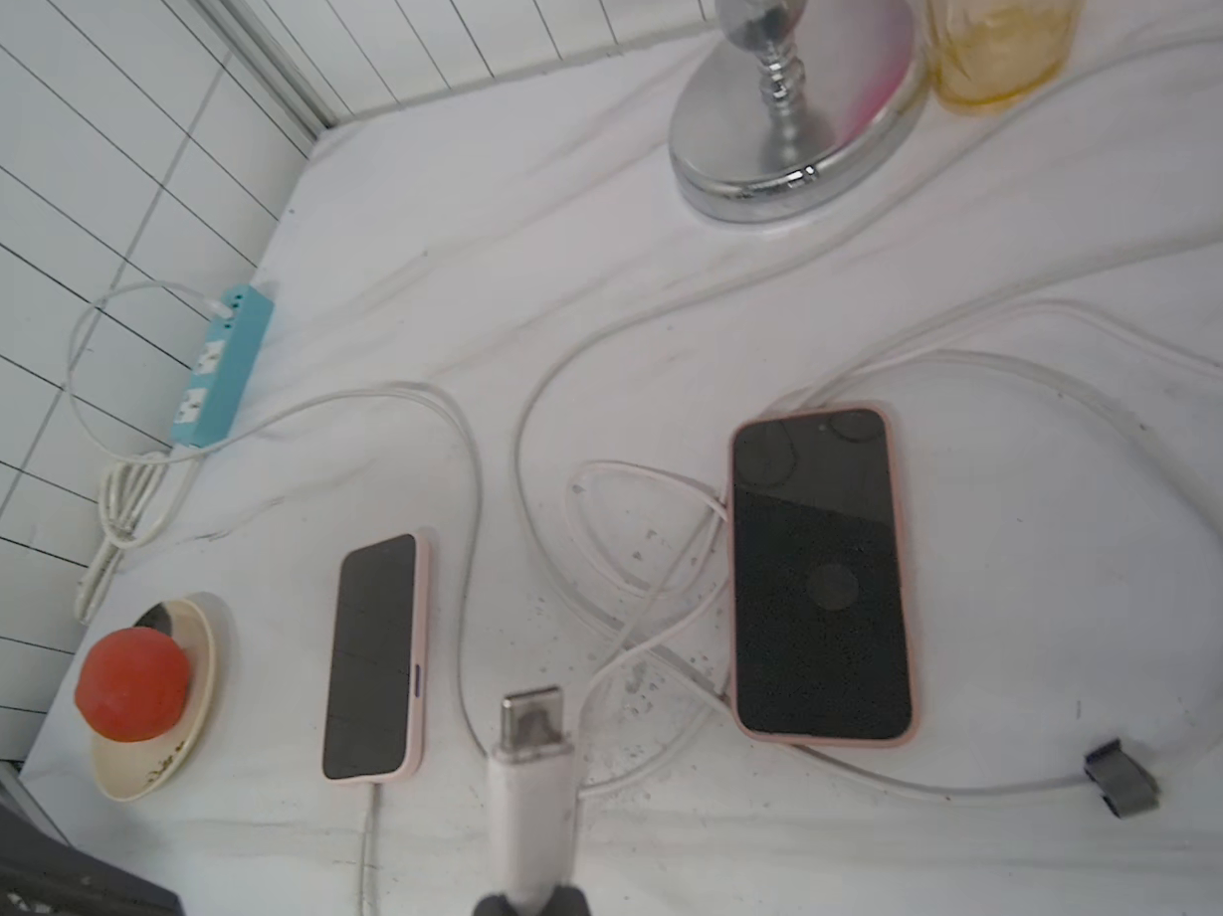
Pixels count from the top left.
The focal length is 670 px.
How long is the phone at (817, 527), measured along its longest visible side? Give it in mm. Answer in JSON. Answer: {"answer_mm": 149}
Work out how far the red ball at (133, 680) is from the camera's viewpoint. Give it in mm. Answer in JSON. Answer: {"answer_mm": 494}
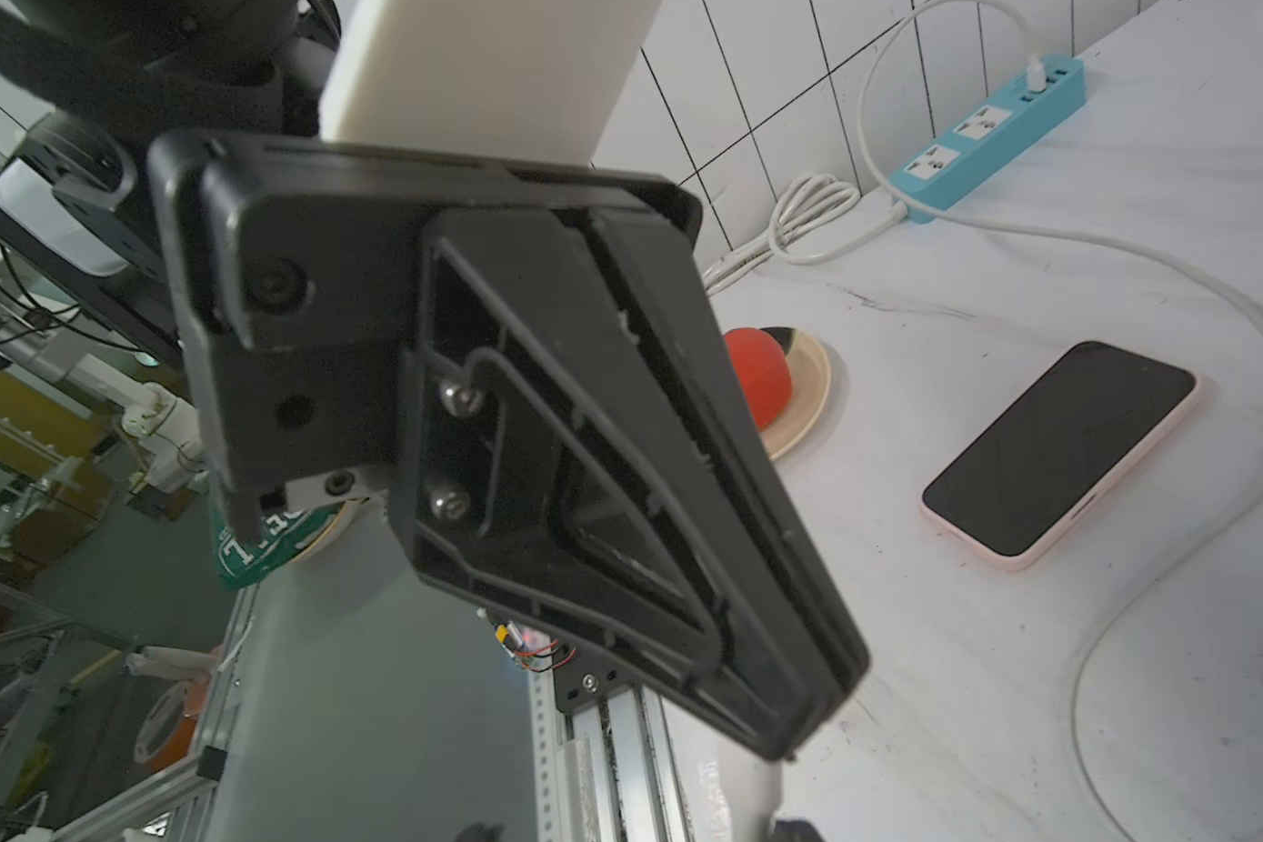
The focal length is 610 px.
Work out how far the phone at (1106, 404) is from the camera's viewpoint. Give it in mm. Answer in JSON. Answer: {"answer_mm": 373}
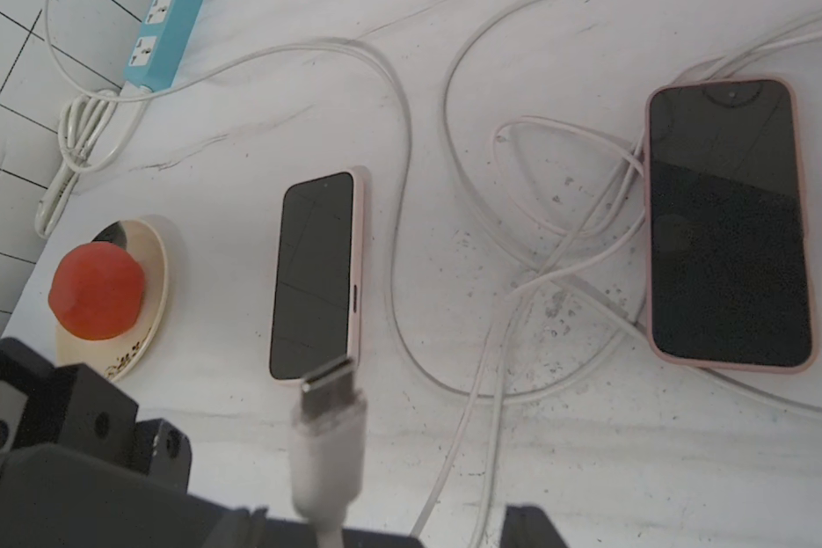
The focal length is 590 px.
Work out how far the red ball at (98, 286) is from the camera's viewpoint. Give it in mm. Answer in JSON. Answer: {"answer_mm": 508}
